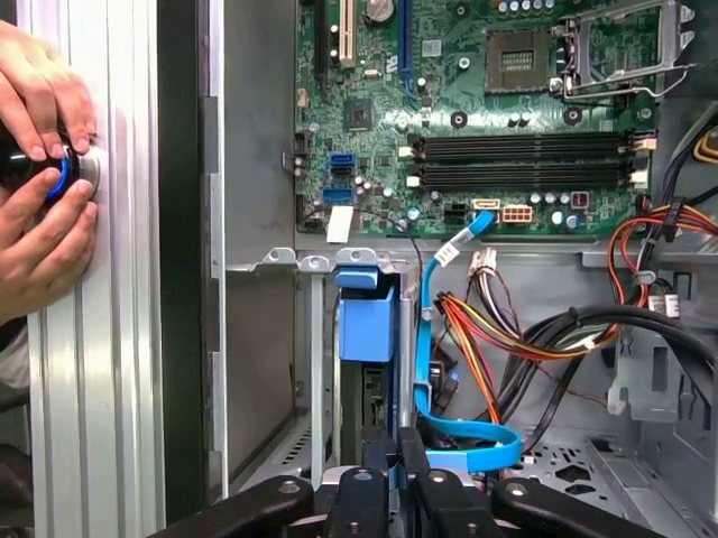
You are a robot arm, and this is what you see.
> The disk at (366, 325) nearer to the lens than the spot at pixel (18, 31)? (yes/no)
Yes.
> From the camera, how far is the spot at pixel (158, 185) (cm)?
18.5 cm.
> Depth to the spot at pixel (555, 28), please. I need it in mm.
294 mm.
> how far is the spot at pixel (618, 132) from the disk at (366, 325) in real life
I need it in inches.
8.8 in.
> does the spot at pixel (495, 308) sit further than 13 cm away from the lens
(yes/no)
Yes.
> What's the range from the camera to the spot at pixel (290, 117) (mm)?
330 mm.
